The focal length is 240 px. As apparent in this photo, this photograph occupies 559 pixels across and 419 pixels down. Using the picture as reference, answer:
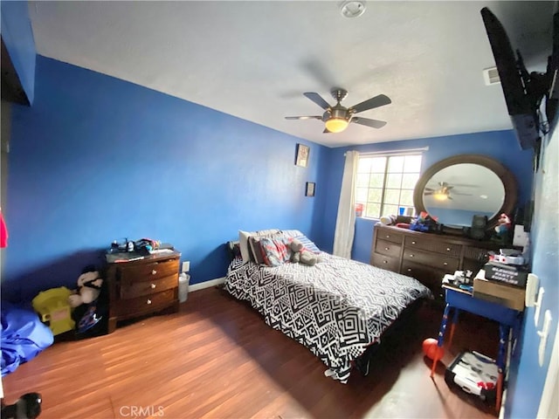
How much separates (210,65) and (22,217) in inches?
78.8

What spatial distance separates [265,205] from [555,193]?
3.14 m

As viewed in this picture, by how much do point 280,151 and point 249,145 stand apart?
610mm

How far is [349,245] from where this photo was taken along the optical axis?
4188 millimetres

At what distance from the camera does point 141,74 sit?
2188mm

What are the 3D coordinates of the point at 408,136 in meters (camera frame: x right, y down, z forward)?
(1.90, -1.08, 3.52)

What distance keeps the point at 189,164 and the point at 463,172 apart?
139 inches

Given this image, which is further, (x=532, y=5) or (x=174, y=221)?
(x=174, y=221)

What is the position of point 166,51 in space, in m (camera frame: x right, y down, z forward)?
(-0.84, -1.18, 1.78)

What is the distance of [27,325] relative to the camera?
5.78ft

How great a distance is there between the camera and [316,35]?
147 cm

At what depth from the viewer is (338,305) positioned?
6.55ft

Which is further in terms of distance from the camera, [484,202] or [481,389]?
[484,202]

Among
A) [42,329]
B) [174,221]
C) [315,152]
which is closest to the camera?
[42,329]

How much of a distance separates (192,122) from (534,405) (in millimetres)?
3192

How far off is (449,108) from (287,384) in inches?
114

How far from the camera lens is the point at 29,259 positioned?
80.0 inches

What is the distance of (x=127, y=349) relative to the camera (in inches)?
75.6

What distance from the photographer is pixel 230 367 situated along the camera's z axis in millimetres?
1817

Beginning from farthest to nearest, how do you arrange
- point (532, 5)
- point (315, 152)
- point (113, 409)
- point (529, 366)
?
point (315, 152) > point (113, 409) > point (532, 5) > point (529, 366)

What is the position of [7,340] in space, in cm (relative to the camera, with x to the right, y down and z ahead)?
(-189, 91, 166)

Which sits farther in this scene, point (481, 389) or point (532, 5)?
point (481, 389)

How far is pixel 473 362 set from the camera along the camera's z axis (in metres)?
1.90
